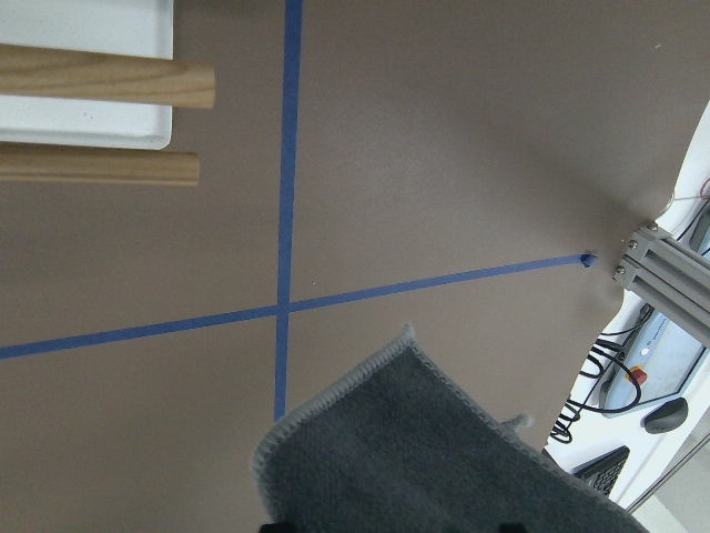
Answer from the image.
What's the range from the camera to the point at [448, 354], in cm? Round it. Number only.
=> 54
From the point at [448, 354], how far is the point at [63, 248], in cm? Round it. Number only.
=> 37
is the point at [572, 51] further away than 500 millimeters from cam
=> No
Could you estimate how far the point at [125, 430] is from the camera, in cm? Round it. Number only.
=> 42
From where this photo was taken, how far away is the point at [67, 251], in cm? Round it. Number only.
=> 32
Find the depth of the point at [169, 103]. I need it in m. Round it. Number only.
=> 0.18
